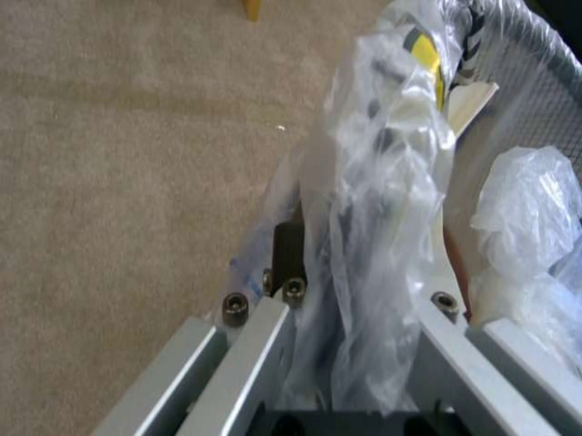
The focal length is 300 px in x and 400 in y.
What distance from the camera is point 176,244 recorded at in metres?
0.456

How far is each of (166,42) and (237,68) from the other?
0.155 m

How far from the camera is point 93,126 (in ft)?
1.596

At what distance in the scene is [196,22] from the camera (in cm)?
69.6

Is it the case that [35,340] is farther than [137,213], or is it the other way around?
[137,213]

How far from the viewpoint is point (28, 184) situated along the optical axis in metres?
0.411

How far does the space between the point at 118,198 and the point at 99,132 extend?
10.3 centimetres

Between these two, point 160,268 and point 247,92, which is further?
point 247,92

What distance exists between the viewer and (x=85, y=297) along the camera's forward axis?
381 mm

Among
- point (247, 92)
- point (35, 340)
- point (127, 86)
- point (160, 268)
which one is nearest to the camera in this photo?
point (35, 340)

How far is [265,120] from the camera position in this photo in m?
0.646

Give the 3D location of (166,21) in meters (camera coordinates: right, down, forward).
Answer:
(-0.277, -0.328, 0.659)

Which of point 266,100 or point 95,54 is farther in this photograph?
point 266,100

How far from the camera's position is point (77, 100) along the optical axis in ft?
1.623

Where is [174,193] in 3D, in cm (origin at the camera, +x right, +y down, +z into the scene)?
(-19.2, -2.9, 49.0)

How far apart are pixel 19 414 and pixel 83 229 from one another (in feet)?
0.580

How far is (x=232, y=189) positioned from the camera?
0.537 metres

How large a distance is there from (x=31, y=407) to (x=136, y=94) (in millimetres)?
397

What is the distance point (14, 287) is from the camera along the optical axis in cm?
35.7

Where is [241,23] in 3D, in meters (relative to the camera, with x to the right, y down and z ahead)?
(-0.125, -0.373, 0.762)

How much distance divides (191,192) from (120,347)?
0.681 ft

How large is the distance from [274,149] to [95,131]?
317 mm

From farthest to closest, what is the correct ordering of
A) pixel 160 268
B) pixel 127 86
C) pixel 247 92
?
pixel 247 92 → pixel 127 86 → pixel 160 268
